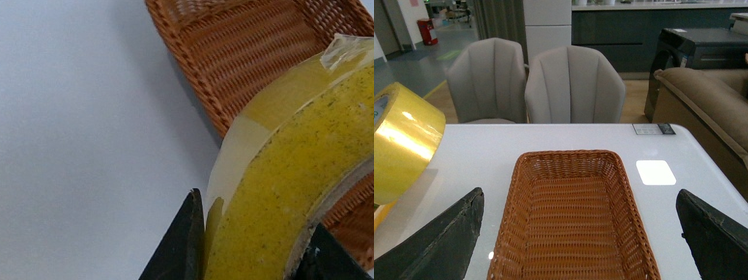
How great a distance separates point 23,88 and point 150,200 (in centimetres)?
17.3

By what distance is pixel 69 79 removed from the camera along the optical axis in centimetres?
41.1

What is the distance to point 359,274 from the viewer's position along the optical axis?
0.069m

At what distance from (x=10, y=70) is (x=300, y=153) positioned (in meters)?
0.396

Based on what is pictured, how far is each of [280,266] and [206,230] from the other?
0.060 ft

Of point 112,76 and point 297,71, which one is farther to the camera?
point 112,76

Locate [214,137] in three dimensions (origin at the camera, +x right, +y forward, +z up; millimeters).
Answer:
(30, 419, 3)

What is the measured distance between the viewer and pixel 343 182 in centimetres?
7.1

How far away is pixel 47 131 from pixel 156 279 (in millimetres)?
345

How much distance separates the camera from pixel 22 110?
0.388 metres

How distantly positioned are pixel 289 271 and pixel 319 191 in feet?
0.055

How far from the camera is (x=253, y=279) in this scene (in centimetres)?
7.5

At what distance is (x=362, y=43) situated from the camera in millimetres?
84

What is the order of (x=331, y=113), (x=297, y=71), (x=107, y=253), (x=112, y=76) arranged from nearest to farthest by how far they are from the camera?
1. (x=331, y=113)
2. (x=297, y=71)
3. (x=107, y=253)
4. (x=112, y=76)

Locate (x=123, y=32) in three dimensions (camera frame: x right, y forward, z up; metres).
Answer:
(-0.074, 0.445, 0.125)

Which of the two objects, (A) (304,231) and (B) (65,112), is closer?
(A) (304,231)

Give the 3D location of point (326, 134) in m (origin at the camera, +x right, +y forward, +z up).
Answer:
(0.025, 0.069, 0.001)

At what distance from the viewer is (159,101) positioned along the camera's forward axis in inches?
16.63

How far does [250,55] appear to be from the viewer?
460 mm

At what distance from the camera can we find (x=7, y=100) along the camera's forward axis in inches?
15.28

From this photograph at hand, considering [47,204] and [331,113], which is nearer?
[331,113]

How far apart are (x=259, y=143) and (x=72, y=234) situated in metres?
0.317

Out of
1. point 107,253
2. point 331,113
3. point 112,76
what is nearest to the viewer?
point 331,113
